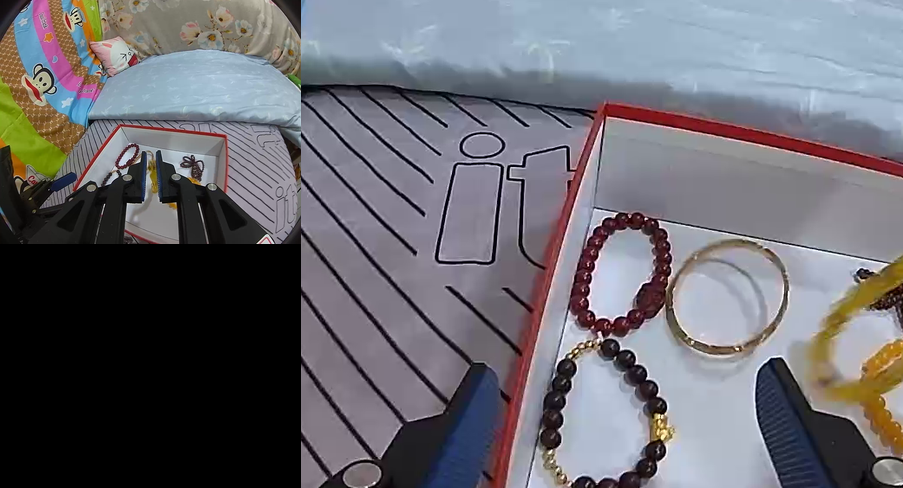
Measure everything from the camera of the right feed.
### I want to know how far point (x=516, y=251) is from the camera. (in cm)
25.5 centimetres

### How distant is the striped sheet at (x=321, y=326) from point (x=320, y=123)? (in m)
0.160 metres

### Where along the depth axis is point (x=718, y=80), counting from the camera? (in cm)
32.7 centimetres

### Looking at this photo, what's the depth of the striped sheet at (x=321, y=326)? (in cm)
20.9 centimetres

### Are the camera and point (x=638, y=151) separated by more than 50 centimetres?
No

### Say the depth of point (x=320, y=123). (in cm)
30.5 centimetres

